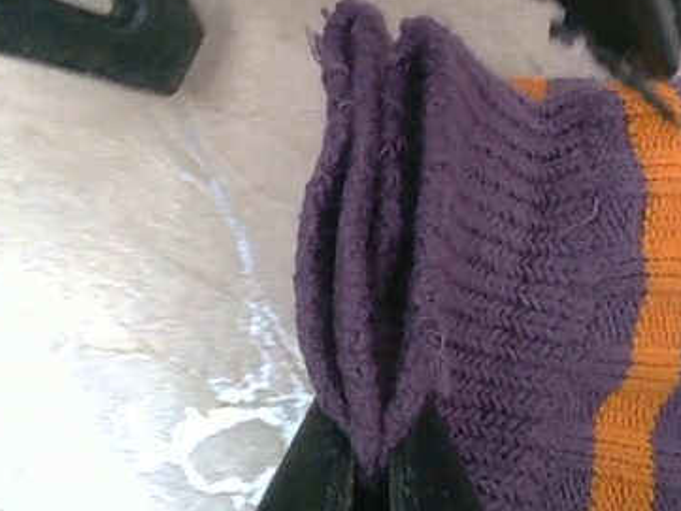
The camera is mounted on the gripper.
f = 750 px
Along the viewing direction, how far away is the cuffs at [649, 295]? Answer in meters. Tell me briefly.

Looks like 0.107 metres.

Work out how far point [389, 487] is from the camera's viewpoint. Answer in meters. Tell me briefly.

I'd estimate 0.074 metres.

What's the range from the camera to point [651, 166]? Answer in meters. Tell me briefly.

About 0.110 metres.

Judging by depth only, is point [170, 349] nearer to the viewer than point [398, 379]? Yes or no?

no

camera distance: point [172, 106] less than point [332, 496]? Yes or no?

no

Tell me how far into the scene point [93, 87] sits, measured from the camera. Answer in meters. Tell me briefly.

That's 0.136 metres.

